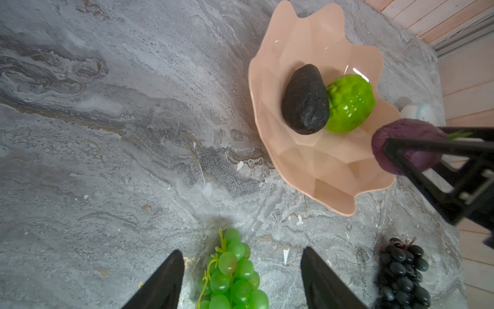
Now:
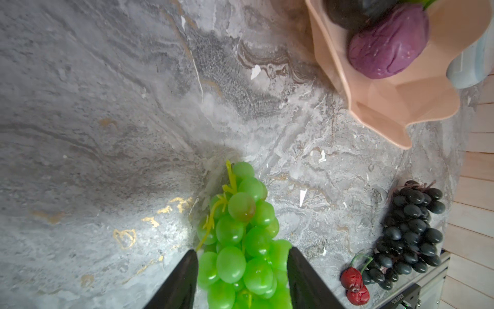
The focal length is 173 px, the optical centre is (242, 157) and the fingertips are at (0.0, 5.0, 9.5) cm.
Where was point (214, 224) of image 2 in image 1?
[209, 278]
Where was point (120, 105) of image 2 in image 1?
[154, 195]
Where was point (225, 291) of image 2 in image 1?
out of view
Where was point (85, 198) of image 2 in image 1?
[125, 258]
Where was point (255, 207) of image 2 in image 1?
[237, 263]
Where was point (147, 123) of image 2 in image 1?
[169, 205]
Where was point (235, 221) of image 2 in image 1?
[223, 274]
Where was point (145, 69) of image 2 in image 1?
[171, 173]
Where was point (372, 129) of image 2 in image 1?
[319, 201]
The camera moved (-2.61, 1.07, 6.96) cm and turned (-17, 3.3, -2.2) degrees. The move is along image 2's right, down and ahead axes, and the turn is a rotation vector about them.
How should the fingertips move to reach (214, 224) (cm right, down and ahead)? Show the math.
Same point in image 1: (209, 278)
Lens distortion: small
Without the rotation = (209, 278) rotated by (17, -3.3, 2.2) degrees = (201, 213)
Parallax in x = 201 - 214 = -13 px
Pixels from centre = 201 - 242 = -41 px
Depth = (focal length * move right - pixels from centre * move ahead) / parallax = (173 * (-2.61) - (-41) * 6.96) / (-13) = (-451.53 - (-285.36)) / (-13) = -166.17 / (-13) = 12.8 cm
Right of the camera: about -2.1 cm
Down from the camera: about 4.6 cm
Offset = (right, down, depth) - fingertips = (-2.1, 4.6, 12.8) - (0.0, 5.0, 9.5) = (-2.1, -0.4, 3.3) cm
Between the fingers? no
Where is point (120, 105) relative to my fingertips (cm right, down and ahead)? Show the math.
Same point in image 1: (154, 195)
Lens distortion: small, but non-square pixels can throw off triangulation
Depth: about 10.9 cm
Right of the camera: about -7.7 cm
Down from the camera: about -3.1 cm
Offset = (right, down, depth) - fingertips = (-7.7, -3.1, 10.9) - (0.0, 5.0, 9.5) = (-7.7, -8.1, 1.4) cm
Between the fingers? no
